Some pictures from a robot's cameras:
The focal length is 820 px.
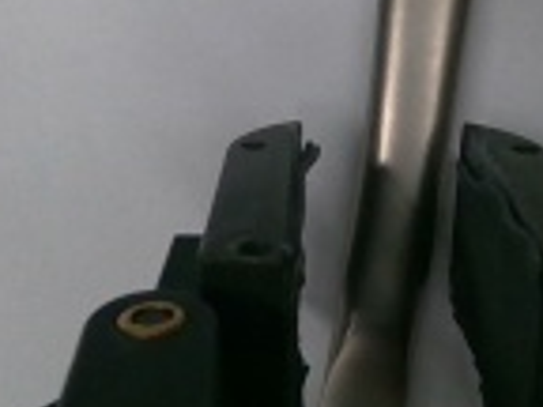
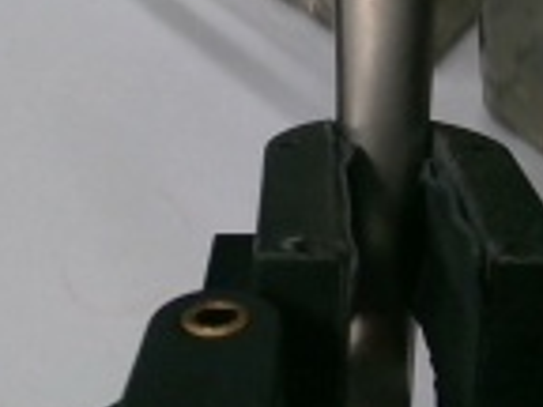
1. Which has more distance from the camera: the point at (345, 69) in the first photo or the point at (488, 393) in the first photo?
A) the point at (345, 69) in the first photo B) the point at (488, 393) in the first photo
A)
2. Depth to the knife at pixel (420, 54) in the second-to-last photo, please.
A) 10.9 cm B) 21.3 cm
A)
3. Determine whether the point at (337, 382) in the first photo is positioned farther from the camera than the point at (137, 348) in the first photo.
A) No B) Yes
B)
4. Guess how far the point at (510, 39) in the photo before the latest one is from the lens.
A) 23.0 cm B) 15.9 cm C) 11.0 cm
C)
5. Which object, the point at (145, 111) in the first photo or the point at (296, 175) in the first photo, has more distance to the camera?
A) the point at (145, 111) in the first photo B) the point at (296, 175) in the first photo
A)
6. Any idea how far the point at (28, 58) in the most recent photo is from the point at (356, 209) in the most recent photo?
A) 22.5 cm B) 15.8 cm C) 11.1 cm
A)
